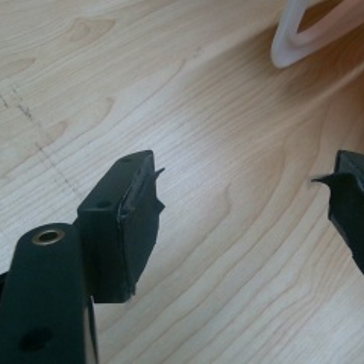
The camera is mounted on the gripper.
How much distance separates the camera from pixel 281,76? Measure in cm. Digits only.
25
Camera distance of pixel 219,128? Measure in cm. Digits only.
22
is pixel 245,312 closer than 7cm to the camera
nope
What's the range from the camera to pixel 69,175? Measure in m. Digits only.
0.20
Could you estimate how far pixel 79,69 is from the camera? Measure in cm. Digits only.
23
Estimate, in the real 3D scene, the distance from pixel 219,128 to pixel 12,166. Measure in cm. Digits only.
13
